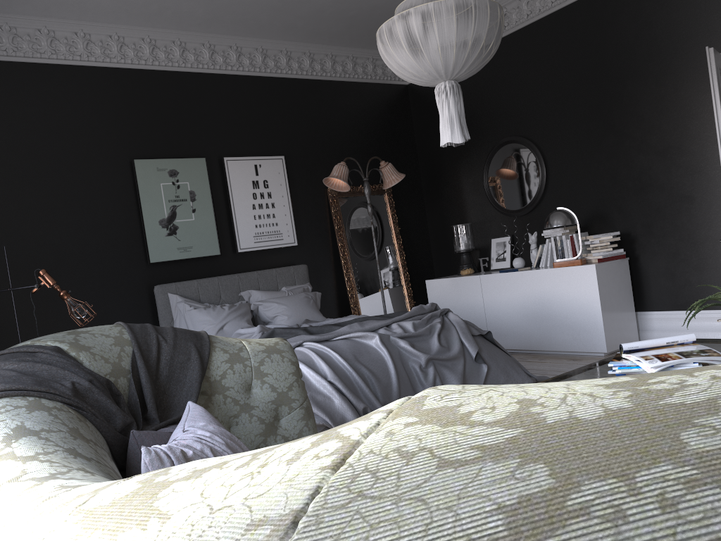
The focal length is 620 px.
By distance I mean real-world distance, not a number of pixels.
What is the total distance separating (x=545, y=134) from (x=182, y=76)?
3.98 metres

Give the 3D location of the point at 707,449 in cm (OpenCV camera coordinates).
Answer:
(14, 7, 26)

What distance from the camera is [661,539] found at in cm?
23

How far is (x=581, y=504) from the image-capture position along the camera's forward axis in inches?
9.9

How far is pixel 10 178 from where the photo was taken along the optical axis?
5.68m

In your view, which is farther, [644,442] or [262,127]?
[262,127]

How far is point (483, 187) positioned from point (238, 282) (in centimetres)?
320

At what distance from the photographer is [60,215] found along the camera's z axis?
5902mm

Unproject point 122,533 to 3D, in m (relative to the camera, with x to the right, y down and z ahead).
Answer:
(-0.15, 0.16, 0.40)

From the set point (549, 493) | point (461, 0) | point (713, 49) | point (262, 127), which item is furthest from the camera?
point (262, 127)

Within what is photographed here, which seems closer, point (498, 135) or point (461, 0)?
point (461, 0)

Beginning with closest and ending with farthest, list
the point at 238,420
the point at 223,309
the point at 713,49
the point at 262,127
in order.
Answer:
the point at 238,420, the point at 713,49, the point at 223,309, the point at 262,127

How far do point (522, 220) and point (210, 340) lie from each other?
542cm

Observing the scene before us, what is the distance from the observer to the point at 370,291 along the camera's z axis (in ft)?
25.5

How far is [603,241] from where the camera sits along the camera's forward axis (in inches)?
238

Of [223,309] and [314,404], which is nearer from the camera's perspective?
[314,404]

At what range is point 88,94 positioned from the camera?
6.11 metres

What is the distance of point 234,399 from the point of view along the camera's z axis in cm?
244

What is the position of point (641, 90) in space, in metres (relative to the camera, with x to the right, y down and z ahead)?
(2.66, -1.82, 5.91)

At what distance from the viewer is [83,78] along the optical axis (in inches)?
240

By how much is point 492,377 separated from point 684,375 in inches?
186

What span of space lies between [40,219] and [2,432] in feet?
16.7

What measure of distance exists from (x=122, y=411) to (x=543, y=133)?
19.9 ft
